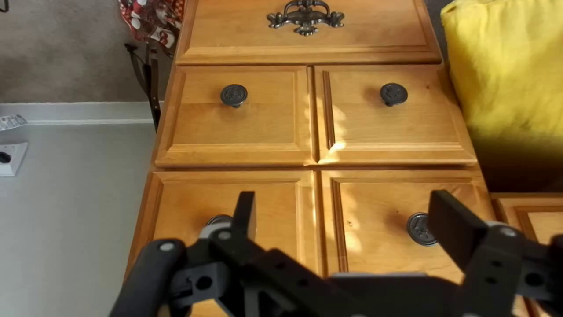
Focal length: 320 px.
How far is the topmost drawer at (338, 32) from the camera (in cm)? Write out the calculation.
Physical span: about 34.4 cm
Edge pixels: (182, 32), (433, 32)
Apparent span = 433 - 182 = 251 px
Distance = focal length * physical span / apparent span = 320 * 34.4 / 251 = 43.9 cm
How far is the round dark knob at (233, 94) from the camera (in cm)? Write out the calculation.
Physical span: about 3.1 cm
Edge pixels: (221, 90), (246, 99)
Apparent span = sqrt((246 - 221)^2 + (99 - 90)^2) = 27 px
Distance = focal length * physical span / apparent span = 320 * 3.1 / 27 = 36.7 cm
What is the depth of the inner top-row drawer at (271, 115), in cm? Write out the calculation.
Physical span: about 34.9 cm
Edge pixels: (163, 117), (460, 114)
Apparent span = sqrt((460 - 163)^2 + (117 - 114)^2) = 297 px
Distance = focal length * physical span / apparent span = 320 * 34.9 / 297 = 37.6 cm
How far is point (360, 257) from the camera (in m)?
0.296
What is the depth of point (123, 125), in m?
1.086
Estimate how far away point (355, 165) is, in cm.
35.5
